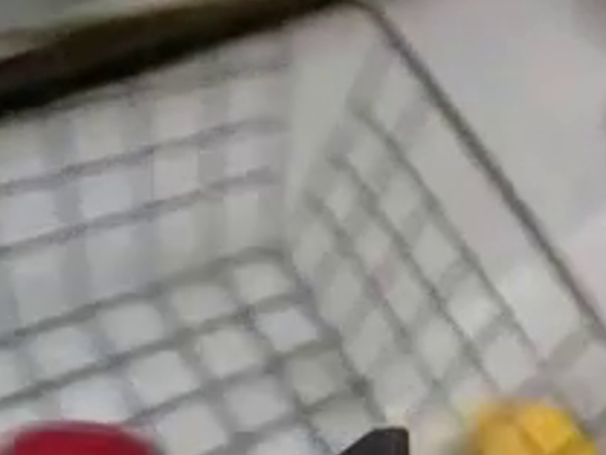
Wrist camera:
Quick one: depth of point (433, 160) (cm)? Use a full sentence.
The distance from the camera to point (433, 160) is 49.0 centimeters.

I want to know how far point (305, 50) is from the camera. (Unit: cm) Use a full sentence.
The camera sees point (305, 50) at a depth of 51.7 centimeters.

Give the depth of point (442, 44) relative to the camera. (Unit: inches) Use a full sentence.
Point (442, 44) lies at roughly 21.4 inches from the camera.

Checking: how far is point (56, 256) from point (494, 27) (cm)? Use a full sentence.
The distance of point (56, 256) from point (494, 27) is about 29.1 centimeters.

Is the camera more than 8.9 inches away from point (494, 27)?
Yes

